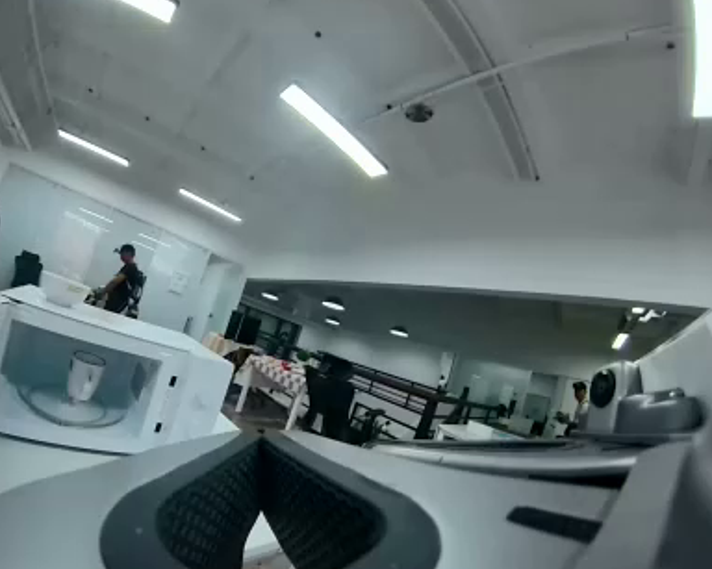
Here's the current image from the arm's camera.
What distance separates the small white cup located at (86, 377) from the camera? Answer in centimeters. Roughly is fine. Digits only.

38

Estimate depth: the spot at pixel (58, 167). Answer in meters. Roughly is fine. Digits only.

2.98

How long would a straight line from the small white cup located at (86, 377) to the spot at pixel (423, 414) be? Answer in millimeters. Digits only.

3098

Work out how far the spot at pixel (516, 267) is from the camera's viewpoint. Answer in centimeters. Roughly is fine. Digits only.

275

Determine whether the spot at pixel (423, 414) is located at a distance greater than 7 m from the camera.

no

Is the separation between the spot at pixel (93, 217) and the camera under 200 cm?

no

